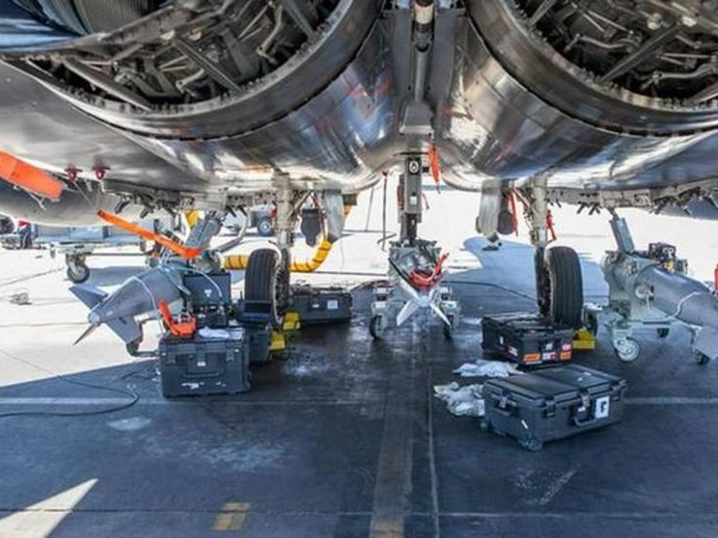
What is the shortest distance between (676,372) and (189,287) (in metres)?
6.49

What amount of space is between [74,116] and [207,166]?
986mm

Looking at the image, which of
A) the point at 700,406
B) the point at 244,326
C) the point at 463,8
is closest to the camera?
the point at 463,8

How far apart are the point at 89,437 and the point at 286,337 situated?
425 centimetres

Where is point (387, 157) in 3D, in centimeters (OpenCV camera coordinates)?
(32, -125, 752)

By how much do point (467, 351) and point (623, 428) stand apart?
323cm

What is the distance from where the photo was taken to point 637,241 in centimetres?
2920

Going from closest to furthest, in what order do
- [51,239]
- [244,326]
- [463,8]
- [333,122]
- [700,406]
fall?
[463,8]
[333,122]
[700,406]
[244,326]
[51,239]

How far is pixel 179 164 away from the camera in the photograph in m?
5.14

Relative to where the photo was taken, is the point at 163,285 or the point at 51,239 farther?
the point at 51,239

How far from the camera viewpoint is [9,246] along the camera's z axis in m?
25.1

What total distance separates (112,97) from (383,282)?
39.4 feet

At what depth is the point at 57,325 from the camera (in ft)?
36.9

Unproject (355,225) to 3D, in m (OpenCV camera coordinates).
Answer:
(-0.18, -2.62, 40.23)

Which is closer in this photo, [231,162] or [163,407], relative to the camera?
[231,162]

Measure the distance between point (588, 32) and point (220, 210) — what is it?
8.16 metres

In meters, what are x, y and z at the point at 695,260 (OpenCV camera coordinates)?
(10.91, -0.27, 21.31)

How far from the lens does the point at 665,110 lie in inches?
141

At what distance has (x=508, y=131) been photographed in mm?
4622

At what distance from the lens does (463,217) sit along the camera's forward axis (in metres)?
42.7

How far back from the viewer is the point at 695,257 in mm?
22298

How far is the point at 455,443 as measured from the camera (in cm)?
554
